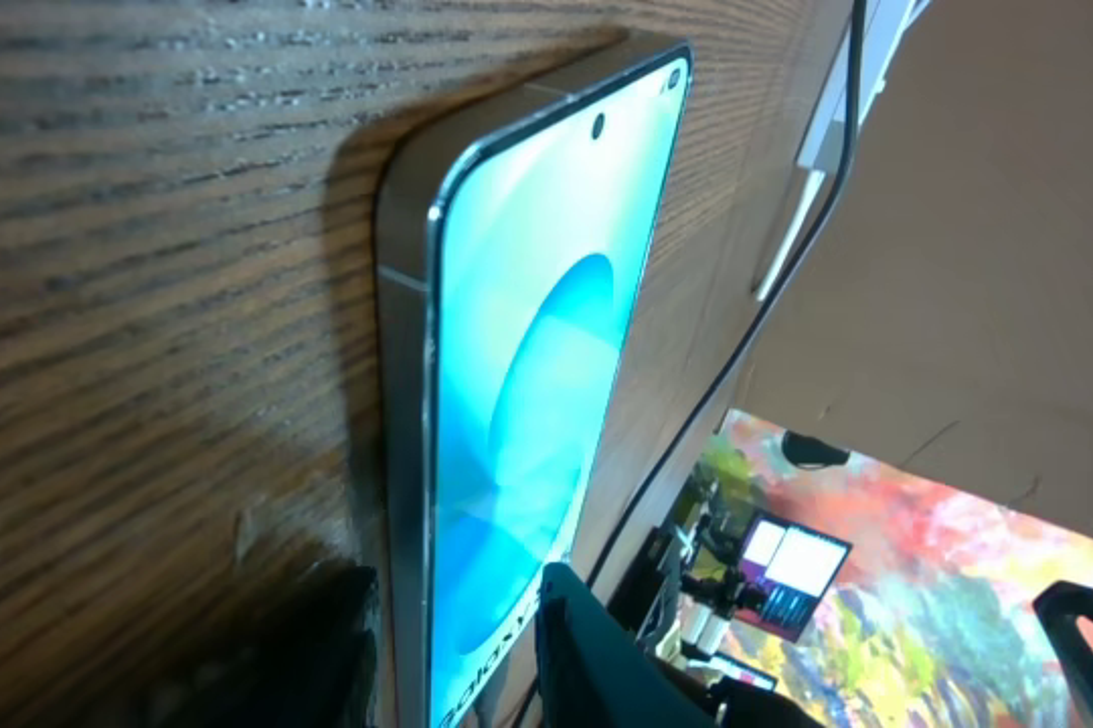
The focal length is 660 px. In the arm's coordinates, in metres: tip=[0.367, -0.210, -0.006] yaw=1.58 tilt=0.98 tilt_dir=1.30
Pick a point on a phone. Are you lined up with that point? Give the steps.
Phone: pixel (521, 193)
Going straight down, the gripper lands at: (425, 578)
Offset right in the image ≈ 0.019 m
Offset up in the image ≈ 0.055 m
Image right, in the arm's axes = (cos(yaw), sin(yaw)) = (cos(1.58), sin(1.58)) = (-0.009, 1.000)
Image up, in the arm's axes = (-sin(yaw), cos(yaw)) = (-1.000, -0.009)
Move = offset right × image right + offset up × image up = 0.019 × (-0.009, 1.000) + 0.055 × (-1.000, -0.009) = (-0.055, 0.019) m
Target = tip + move = (0.367, -0.210) + (-0.055, 0.019) = (0.312, -0.191) m
Distance to move = √((-0.055)² + 0.019²) = 0.058 m
Lined up (within 0.02 m)? 0.058 ≥ 0.02, so no
